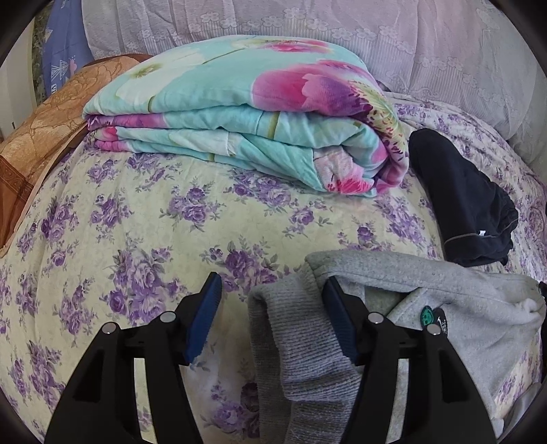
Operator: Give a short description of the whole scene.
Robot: A folded turquoise, pink and white floral blanket sits on a pale cover printed with purple flowers. A crumpled grey garment lies in front of it, with a folded black item off to the right. The dark fingers of a gripper reach in from the bottom edge.
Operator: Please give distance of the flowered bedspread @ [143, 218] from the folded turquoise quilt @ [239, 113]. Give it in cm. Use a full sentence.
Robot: The distance from the flowered bedspread @ [143, 218] to the folded turquoise quilt @ [239, 113] is 13.3 cm.
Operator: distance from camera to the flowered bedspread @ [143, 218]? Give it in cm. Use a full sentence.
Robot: Along the camera's viewing axis, the flowered bedspread @ [143, 218] is 16.7 cm out.
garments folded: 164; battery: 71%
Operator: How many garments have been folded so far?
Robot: 164 garments
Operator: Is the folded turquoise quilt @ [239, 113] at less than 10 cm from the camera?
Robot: no
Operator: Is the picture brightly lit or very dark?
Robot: Brightly lit
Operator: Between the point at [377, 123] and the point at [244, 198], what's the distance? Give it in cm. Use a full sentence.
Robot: The estimated distance from the point at [244, 198] to the point at [377, 123] is 14.1 cm.
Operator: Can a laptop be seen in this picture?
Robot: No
